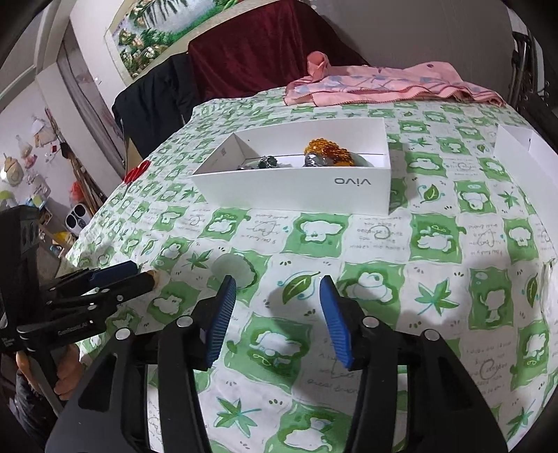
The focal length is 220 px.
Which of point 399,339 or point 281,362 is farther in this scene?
point 281,362

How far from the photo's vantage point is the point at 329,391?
8.8 centimetres

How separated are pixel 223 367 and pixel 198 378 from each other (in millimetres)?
21

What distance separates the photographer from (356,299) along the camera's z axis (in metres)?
0.119

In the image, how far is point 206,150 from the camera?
1.184ft

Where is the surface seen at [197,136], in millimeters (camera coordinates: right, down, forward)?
(-191, -220, 453)

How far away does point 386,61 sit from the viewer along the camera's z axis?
0.479 metres

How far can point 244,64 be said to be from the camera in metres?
0.504

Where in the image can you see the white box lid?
(523, 163)

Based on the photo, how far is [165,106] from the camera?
29.82 inches

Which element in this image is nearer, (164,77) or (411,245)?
(411,245)

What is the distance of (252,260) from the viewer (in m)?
0.164

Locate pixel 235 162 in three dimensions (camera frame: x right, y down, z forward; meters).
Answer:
(-0.054, -0.086, 0.264)

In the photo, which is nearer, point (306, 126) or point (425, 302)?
point (425, 302)

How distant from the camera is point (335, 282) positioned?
13.1 centimetres

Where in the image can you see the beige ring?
[153,277]

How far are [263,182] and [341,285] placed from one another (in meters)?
0.101

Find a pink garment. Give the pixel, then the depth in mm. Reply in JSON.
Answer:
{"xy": [383, 84], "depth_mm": 319}

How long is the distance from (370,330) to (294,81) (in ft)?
1.816

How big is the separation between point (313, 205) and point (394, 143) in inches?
5.52
